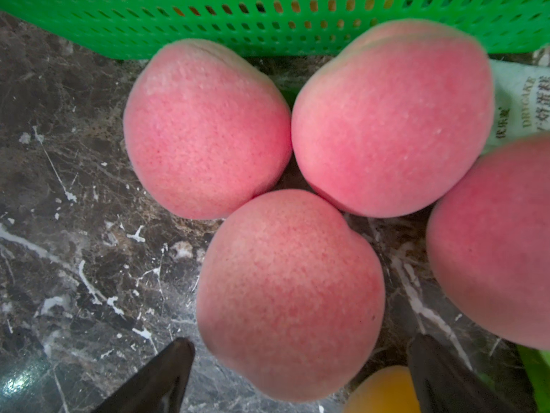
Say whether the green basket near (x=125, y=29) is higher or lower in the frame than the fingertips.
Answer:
higher
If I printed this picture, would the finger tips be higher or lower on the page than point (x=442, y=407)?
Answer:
higher
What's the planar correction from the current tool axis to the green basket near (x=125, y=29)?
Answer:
left by 3.6in, up by 4.4in
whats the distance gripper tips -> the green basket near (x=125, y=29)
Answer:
6.6in
